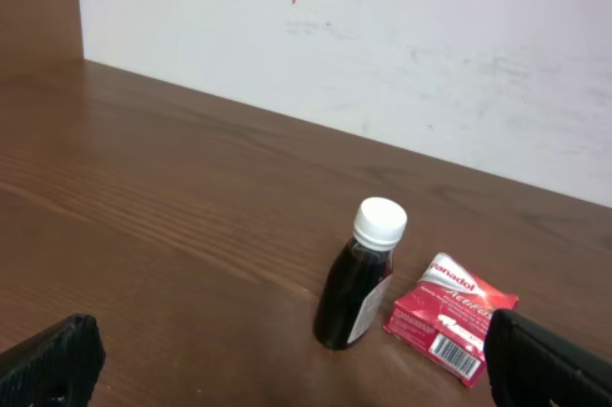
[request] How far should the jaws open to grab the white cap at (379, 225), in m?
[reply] Just about 0.029 meters.
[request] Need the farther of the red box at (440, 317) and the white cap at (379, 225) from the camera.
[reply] The red box is further.
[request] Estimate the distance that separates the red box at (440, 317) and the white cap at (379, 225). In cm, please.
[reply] Roughly 10.1 centimeters.
